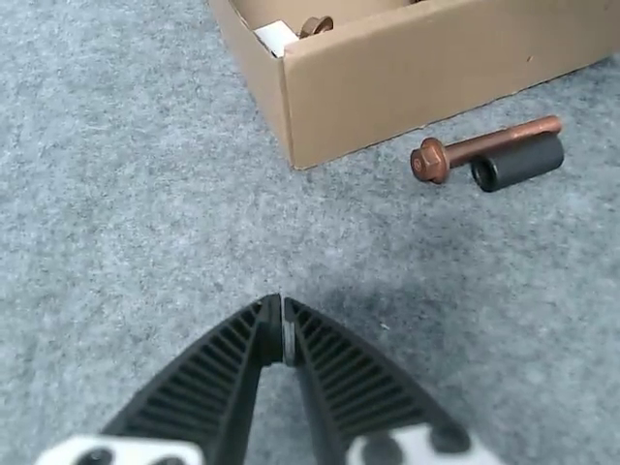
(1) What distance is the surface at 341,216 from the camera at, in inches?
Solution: 7.6 in
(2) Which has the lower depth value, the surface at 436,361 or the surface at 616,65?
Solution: the surface at 436,361
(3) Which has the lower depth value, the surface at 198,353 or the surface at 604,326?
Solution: the surface at 198,353
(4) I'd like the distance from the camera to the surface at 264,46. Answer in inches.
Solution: 6.0 in
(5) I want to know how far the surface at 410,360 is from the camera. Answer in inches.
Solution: 6.5 in
